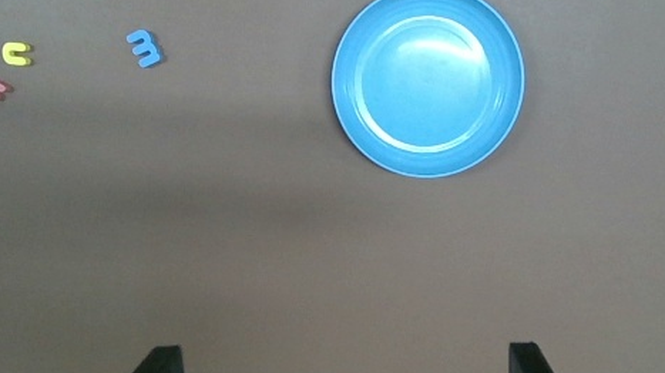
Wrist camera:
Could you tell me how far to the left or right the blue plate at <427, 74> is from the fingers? 6.0 cm right
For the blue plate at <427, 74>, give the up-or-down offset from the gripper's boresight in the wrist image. 9.2 cm up
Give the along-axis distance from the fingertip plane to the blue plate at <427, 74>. ~43.0 cm
